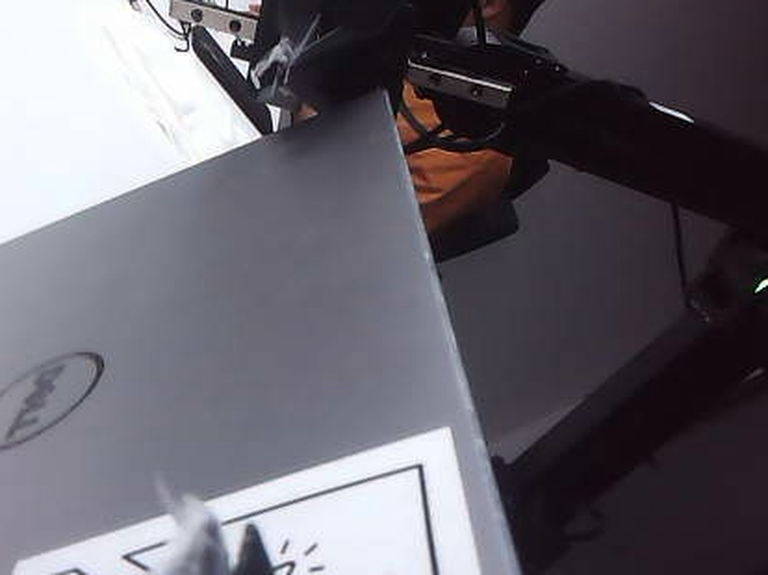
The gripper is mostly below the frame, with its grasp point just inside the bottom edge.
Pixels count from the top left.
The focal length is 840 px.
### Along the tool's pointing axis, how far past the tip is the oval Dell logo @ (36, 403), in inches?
4.4

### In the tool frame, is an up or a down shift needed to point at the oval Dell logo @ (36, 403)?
down

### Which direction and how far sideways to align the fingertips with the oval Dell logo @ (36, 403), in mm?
left 66

